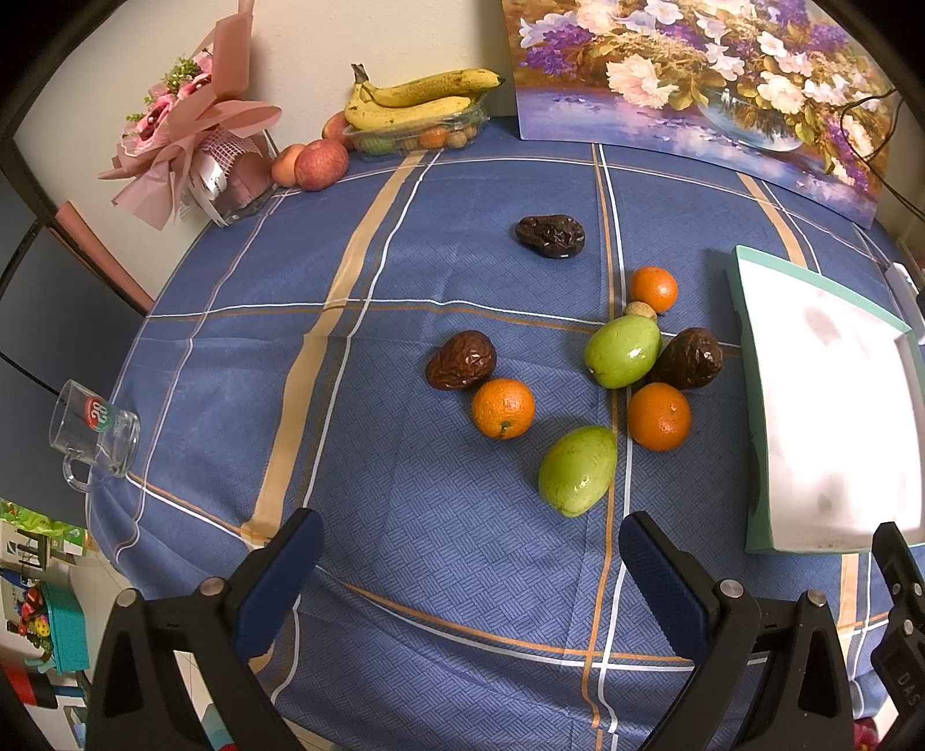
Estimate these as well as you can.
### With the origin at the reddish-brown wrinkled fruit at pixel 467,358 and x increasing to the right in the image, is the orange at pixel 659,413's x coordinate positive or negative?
positive

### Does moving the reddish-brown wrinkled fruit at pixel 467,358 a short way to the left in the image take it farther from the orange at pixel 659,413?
yes

